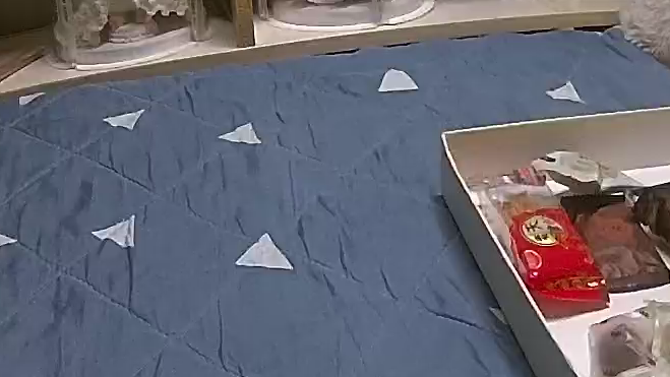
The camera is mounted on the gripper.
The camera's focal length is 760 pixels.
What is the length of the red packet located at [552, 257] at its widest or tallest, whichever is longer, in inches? Somewhere around 2.9in.
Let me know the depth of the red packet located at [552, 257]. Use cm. Depth: 45.9cm.
